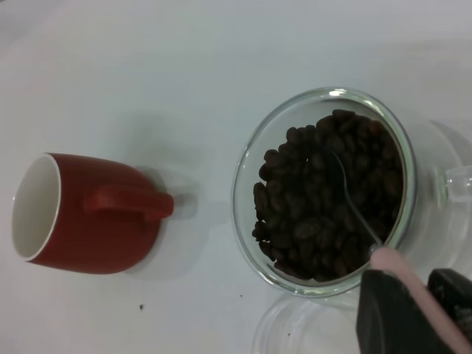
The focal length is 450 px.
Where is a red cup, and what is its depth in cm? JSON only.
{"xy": [89, 213], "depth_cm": 30.8}
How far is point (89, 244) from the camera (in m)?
0.316
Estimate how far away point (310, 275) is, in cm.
18.5
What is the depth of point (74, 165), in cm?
32.0
